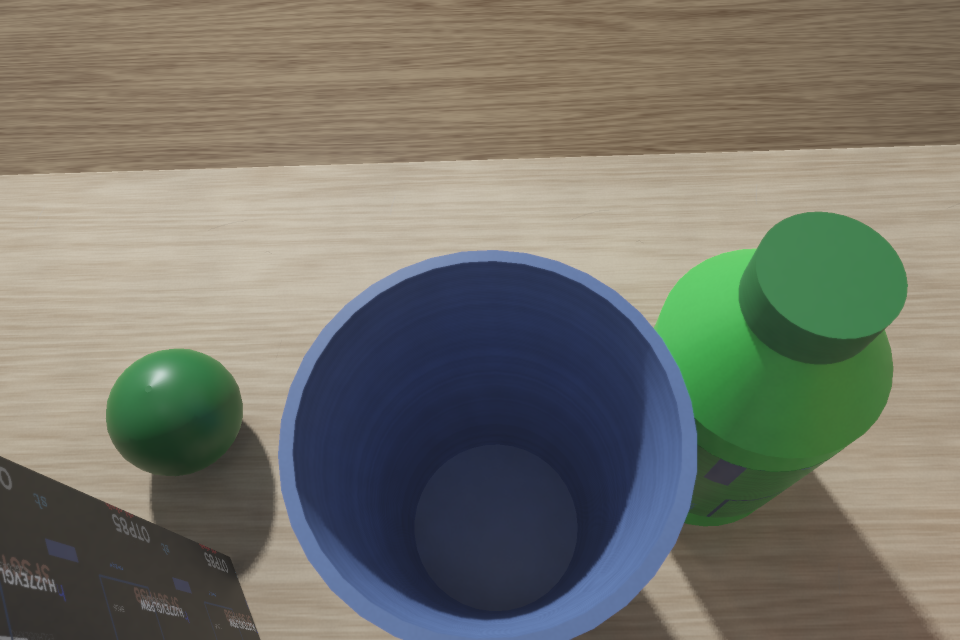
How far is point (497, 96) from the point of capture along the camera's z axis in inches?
50.79

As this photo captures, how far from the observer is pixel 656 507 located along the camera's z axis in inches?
6.11

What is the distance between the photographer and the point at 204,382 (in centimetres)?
23.5

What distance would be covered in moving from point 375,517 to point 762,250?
121 mm

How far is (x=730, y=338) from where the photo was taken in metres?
0.165

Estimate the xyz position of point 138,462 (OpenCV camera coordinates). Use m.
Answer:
(-0.109, 0.045, 0.233)

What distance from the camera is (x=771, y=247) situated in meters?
0.153

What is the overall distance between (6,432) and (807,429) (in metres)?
0.270

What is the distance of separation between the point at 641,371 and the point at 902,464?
14.3 centimetres

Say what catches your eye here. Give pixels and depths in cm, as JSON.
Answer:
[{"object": "ball", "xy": [174, 412], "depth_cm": 22.7}, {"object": "bottle", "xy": [782, 355], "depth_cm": 15.6}]

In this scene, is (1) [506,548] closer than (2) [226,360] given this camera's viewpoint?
Yes

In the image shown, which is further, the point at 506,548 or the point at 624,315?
the point at 506,548

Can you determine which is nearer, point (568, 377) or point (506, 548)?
point (568, 377)

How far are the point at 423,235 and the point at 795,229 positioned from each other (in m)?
0.172

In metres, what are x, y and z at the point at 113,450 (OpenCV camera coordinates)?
(-0.133, 0.047, 0.264)

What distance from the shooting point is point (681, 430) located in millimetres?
149

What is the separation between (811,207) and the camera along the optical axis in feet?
0.980

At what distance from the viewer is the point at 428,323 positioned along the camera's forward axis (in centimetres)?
18.5
